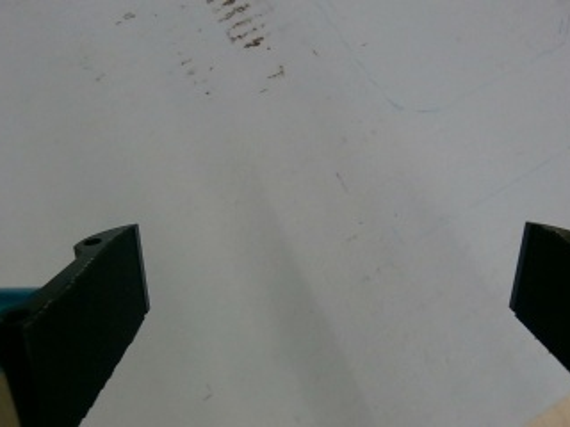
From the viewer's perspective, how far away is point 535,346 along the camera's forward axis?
9.18 inches

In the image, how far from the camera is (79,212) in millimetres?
251

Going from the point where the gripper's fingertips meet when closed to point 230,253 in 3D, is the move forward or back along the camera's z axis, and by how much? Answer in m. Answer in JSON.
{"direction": "forward", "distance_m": 0.133}

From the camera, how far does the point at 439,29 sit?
11.77 inches

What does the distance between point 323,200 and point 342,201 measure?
0.013 m

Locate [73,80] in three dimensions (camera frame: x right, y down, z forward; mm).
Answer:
(-154, -97, 280)

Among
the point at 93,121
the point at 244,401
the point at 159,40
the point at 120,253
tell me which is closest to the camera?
the point at 120,253

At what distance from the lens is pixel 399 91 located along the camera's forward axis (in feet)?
0.925

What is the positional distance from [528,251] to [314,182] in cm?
17.6

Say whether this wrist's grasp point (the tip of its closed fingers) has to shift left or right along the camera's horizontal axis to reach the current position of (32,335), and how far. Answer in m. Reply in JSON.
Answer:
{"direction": "left", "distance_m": 0.047}

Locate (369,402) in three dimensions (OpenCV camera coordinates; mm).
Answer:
(49, 110, 222)

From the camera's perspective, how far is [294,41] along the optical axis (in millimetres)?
293

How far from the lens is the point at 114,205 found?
0.253m

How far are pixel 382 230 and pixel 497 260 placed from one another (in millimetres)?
77

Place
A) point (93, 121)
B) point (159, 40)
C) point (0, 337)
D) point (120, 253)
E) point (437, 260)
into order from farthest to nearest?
point (159, 40), point (93, 121), point (437, 260), point (120, 253), point (0, 337)

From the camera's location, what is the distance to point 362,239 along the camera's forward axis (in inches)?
9.84

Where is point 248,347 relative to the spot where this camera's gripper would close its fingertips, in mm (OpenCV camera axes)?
(-31, 72, 117)

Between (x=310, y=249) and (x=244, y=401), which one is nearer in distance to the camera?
(x=244, y=401)

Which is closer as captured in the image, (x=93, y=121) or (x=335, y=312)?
(x=335, y=312)

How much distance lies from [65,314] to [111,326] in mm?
17

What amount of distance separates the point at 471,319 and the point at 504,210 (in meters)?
0.077

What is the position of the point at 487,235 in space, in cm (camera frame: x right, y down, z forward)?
(13.3, 1.5, 25.2)

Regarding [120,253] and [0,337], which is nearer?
[0,337]

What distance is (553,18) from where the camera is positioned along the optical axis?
30.4 centimetres

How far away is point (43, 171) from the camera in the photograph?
0.259 meters

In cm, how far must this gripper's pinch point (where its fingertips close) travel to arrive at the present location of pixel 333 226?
14.2

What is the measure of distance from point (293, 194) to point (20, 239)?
177 mm
